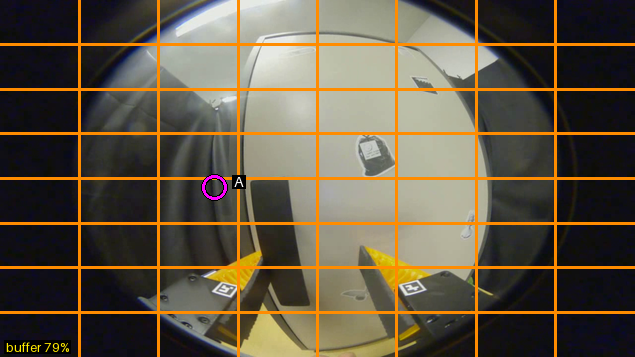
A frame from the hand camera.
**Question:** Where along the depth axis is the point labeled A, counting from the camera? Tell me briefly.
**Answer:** Looking through the camera, the point labeled A is about 74.0 centimetres away.

